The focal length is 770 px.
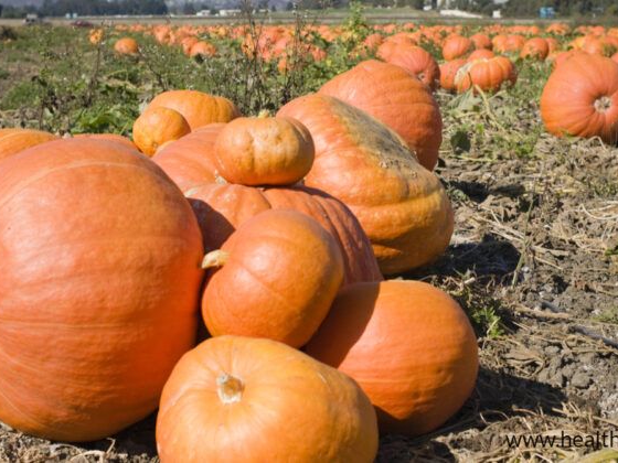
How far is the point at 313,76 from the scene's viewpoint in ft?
32.6

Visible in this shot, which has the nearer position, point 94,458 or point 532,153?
point 94,458

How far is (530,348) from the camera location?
3483 millimetres

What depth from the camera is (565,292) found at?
4.21 metres

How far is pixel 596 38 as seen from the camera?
16935 millimetres

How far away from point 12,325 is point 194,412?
0.68 meters

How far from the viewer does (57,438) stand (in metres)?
2.67

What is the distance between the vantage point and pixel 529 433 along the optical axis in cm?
273

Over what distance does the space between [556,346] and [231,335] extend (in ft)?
5.73

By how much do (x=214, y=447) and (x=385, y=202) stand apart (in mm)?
1982

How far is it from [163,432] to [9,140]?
176cm

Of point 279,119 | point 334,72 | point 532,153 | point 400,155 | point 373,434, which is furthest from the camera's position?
point 334,72

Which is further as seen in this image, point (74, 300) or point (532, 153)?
point (532, 153)

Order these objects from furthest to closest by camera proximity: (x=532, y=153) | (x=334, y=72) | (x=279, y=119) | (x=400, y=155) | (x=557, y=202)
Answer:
(x=334, y=72) > (x=532, y=153) > (x=557, y=202) > (x=400, y=155) > (x=279, y=119)

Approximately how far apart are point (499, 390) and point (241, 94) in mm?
5800

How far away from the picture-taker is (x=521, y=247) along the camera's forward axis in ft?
15.7

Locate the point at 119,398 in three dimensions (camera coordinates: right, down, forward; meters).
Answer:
(-0.63, 0.56, 2.56)

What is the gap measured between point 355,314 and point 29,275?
3.60 feet

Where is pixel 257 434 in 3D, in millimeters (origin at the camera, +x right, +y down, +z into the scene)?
(-143, 567, 2143)

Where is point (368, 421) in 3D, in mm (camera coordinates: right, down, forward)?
(177, 570, 2302)

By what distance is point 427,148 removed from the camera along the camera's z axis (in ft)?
17.1

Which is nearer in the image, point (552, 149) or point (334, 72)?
point (552, 149)

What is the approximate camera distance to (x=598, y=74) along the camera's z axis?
757 cm
